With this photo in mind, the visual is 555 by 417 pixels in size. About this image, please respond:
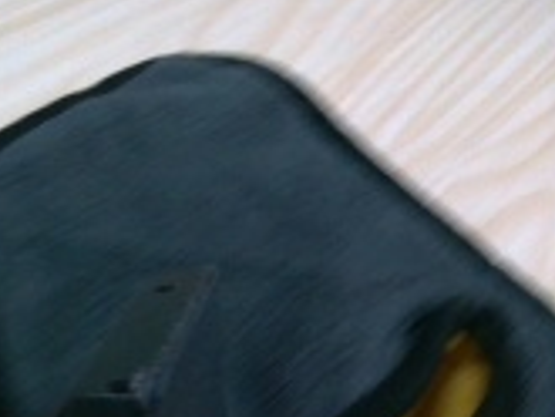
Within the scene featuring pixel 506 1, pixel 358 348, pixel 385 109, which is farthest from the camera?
pixel 506 1

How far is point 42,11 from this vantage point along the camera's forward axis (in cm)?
25.4

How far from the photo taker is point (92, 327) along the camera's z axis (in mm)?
182

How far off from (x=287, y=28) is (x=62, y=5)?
0.078 m

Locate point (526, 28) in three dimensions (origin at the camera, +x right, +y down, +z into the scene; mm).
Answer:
(109, -78, 317)

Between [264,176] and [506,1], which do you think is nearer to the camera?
[264,176]

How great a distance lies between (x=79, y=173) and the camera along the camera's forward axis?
0.686 ft

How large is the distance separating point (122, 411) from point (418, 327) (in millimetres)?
144

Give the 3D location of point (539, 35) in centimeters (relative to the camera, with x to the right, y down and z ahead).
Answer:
(11.5, -7.5, 31.6)

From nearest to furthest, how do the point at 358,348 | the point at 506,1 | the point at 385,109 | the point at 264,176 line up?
the point at 358,348 → the point at 264,176 → the point at 385,109 → the point at 506,1

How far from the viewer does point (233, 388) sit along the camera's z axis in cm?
17.9

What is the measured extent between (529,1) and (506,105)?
0.081 m

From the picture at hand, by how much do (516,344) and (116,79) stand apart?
0.147 metres

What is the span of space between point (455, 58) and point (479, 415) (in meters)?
0.155

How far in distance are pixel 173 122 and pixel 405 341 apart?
3.77 inches

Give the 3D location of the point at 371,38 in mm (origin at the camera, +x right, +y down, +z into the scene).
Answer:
(37, -65, 285)

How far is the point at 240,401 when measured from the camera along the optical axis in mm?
177

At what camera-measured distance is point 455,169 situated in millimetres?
249

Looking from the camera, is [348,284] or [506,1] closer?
[348,284]

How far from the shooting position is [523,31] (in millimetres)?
314

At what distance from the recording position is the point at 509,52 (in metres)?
0.302

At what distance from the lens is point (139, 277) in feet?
0.635
